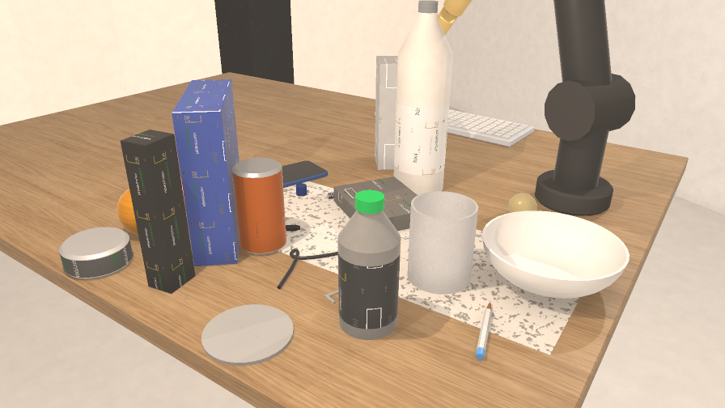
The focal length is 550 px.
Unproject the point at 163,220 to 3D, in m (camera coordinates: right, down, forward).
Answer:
(-0.232, 0.019, 0.637)

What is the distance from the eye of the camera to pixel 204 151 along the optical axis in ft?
2.18

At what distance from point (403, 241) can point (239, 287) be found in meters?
0.24

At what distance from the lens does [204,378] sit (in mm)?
1744

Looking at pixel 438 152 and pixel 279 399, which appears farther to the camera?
pixel 438 152

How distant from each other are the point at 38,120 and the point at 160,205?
0.90 metres

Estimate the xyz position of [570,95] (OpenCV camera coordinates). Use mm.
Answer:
(313, -163, 822)

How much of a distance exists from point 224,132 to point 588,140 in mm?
546

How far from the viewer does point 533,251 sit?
2.481ft

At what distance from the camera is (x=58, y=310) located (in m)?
2.06

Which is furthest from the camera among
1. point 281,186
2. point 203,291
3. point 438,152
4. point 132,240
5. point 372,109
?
point 372,109

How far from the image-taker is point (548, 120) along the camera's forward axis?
86.8cm

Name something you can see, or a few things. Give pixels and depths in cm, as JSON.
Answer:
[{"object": "can", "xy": [95, 252], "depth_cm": 69.5}, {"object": "bottle", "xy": [368, 270], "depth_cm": 56.2}, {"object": "bowl", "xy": [554, 253], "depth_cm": 75.1}]

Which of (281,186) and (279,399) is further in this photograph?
(281,186)

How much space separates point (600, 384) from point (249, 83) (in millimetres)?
1442

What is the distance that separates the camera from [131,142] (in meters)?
0.60

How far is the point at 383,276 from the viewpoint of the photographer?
56.9cm

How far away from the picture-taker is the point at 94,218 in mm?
857
